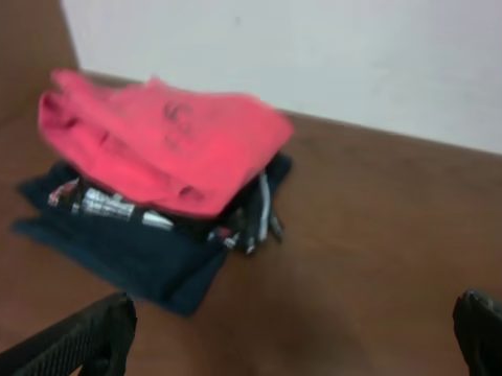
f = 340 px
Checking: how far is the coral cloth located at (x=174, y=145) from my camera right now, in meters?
Approximately 0.342 m.
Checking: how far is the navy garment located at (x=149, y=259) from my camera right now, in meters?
Approximately 0.360 m.
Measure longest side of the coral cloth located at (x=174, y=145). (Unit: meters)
That's around 0.236 m.
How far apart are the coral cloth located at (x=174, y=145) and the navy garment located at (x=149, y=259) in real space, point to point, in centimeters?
Estimated: 12.5 cm.
